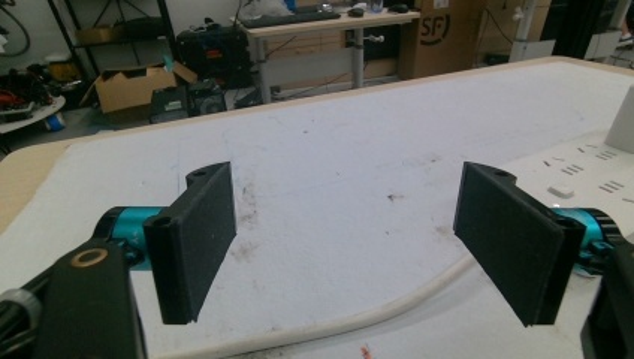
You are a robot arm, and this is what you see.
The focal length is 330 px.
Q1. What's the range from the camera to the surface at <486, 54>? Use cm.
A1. 262.9 cm.

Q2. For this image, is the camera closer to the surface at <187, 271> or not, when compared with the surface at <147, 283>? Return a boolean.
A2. True

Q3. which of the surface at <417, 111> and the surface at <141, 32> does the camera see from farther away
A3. The surface at <141, 32> is the farther one.

